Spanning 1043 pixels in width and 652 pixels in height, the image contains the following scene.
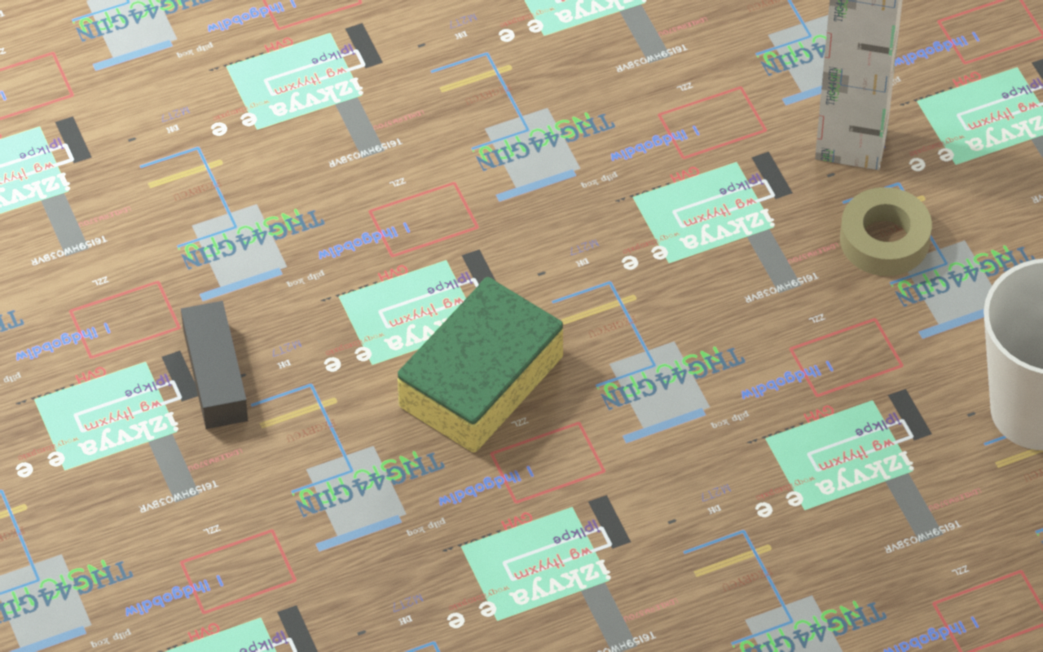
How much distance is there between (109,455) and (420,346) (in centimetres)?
21.3

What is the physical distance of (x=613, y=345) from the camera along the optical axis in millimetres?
2730

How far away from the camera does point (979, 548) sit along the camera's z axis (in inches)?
103.86

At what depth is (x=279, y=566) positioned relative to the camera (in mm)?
2631

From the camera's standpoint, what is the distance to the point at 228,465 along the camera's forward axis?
8.777ft

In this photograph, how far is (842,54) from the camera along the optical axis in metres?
2.723

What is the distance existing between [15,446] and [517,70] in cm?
45.0

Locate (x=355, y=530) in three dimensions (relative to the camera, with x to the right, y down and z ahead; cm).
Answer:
(-10.6, 13.0, 264.6)

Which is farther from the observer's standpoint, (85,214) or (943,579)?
(85,214)

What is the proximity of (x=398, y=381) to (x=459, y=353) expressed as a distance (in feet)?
0.142

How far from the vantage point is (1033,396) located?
2.620 metres

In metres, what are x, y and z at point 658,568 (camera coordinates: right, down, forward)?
(0.087, 0.154, 2.629)

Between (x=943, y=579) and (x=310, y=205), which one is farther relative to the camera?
(x=310, y=205)

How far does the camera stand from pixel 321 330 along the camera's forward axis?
2737 mm

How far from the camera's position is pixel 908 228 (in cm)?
277.7

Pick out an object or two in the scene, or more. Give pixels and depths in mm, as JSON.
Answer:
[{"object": "block", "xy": [214, 364], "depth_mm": 2691}]

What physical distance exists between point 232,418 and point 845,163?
1.506 feet
